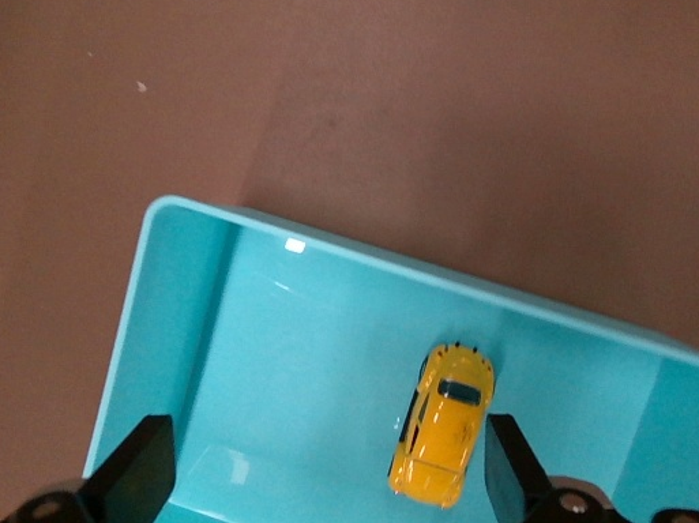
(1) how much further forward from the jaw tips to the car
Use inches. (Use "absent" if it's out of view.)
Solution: 4.8 inches
